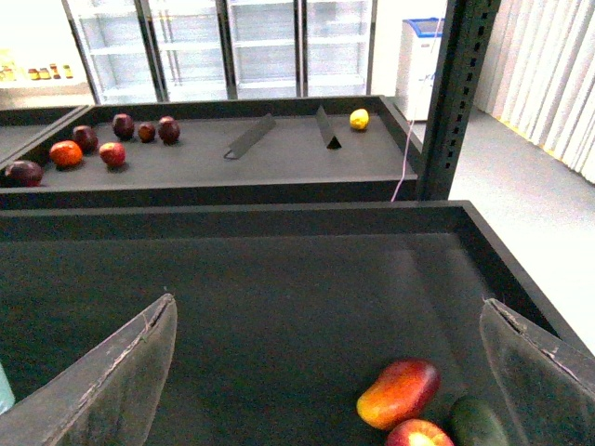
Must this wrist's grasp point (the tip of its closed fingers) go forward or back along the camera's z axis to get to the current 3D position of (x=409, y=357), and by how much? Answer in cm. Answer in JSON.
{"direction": "forward", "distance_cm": 44.8}

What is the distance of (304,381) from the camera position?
518 mm

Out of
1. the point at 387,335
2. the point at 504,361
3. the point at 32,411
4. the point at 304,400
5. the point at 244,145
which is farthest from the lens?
the point at 244,145

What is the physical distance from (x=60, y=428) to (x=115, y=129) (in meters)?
1.438

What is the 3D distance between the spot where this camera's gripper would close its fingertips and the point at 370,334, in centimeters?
52.3

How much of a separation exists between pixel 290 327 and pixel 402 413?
0.734 ft

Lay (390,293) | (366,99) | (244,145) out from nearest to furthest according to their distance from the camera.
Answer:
(390,293) → (244,145) → (366,99)

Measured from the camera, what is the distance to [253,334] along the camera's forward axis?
0.595 metres

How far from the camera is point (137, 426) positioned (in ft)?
0.264

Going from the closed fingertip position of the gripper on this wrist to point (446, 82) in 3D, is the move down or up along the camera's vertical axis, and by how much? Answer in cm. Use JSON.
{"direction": "up", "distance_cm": 29.7}

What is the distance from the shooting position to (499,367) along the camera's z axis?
0.092m

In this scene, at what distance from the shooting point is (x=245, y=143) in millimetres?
1216

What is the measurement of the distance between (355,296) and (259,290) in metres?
0.174

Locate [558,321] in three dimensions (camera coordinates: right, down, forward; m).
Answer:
(0.374, 0.136, 0.527)

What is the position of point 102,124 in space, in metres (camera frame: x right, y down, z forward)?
(-0.767, -0.404, 1.445)

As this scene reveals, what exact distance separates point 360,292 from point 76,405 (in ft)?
2.089

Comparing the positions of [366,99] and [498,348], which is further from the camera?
[366,99]

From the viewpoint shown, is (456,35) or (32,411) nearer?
(32,411)

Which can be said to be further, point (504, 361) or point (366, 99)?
point (366, 99)

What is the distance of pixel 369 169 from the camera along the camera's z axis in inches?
41.55

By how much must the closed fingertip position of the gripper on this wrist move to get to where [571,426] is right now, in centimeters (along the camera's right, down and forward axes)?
(4.5, 1.6, -2.9)

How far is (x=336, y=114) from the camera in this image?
1.484 m

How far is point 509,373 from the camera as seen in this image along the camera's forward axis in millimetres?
88

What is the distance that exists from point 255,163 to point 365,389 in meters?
0.773

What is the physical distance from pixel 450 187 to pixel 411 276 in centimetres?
22.7

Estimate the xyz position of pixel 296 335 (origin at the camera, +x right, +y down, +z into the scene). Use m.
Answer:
(-0.003, 0.173, 0.590)

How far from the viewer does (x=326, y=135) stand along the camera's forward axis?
124.0 cm
